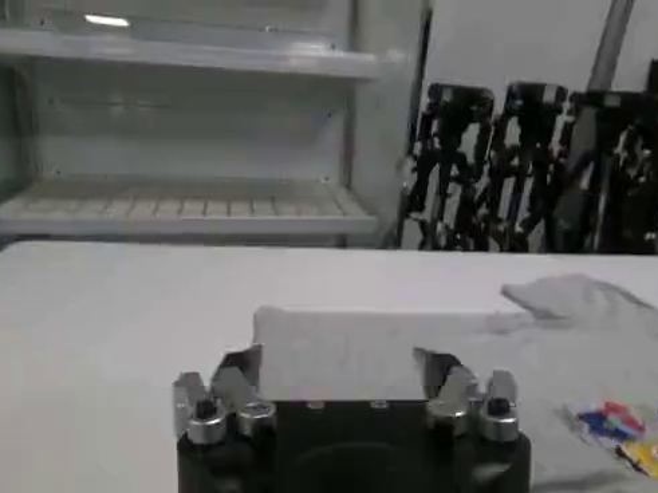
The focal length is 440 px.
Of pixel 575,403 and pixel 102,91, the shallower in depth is pixel 575,403.
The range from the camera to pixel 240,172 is 139.2 centimeters.
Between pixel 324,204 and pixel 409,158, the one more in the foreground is pixel 409,158.
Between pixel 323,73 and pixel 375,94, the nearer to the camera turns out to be pixel 323,73.
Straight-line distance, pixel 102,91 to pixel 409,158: 89.7 centimeters.
